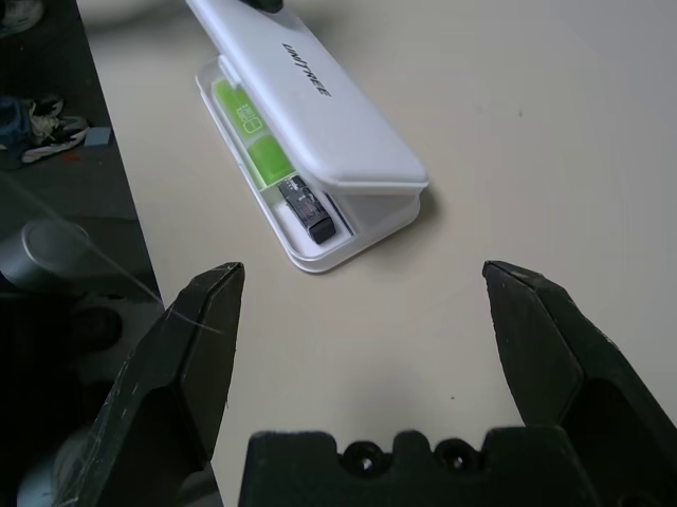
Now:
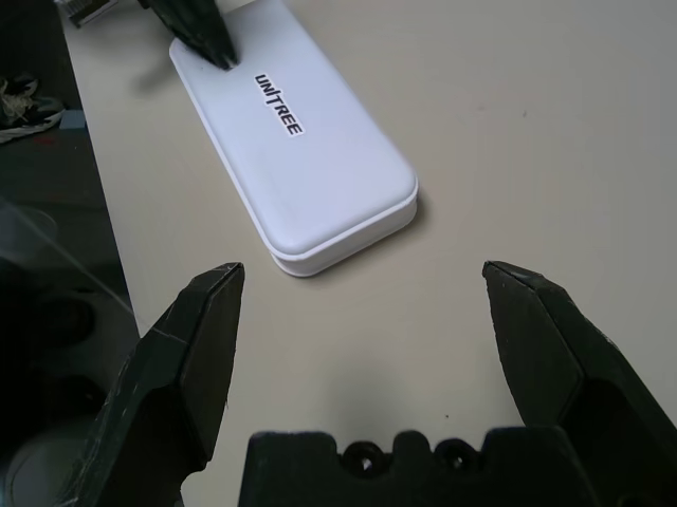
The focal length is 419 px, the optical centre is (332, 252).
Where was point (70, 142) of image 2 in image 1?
[95, 158]
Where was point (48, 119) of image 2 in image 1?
[73, 137]
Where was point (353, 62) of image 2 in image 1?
[359, 72]
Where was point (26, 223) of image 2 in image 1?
[62, 235]
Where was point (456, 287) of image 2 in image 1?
[460, 279]
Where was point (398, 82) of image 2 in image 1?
[401, 89]
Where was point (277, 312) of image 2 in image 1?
[295, 307]
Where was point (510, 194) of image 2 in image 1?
[510, 190]
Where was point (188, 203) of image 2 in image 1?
[210, 210]
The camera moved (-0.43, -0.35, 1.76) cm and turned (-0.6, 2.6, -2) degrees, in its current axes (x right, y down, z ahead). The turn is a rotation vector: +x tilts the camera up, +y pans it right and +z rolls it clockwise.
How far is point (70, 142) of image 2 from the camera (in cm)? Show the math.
Match in image 1: (95, 158)
Lens distortion: small
With the camera's turn undone = (95, 158) rotated by (0.6, -2.6, 2) degrees = (72, 142)
Disparity in x = 72 - 70 = 2 px, too small to triangulate
Estimated depth ≈ 135.6 cm
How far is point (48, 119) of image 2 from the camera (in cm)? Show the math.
Match in image 1: (73, 137)
Lens distortion: small
With the camera's turn undone = (73, 137) rotated by (0.6, -2.6, 2) degrees = (50, 119)
Disparity in x = 50 - 48 = 2 px, too small to triangulate
Estimated depth ≈ 135.9 cm
